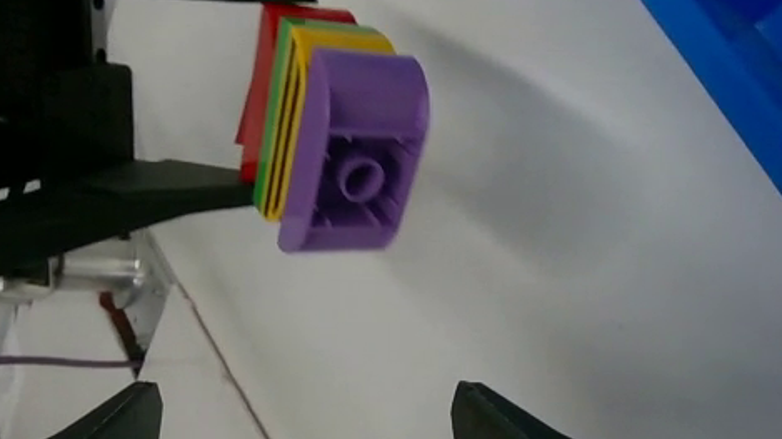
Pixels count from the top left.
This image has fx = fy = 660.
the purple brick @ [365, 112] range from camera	0.177 m
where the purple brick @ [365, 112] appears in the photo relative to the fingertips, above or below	above
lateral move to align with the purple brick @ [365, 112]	0.017 m right
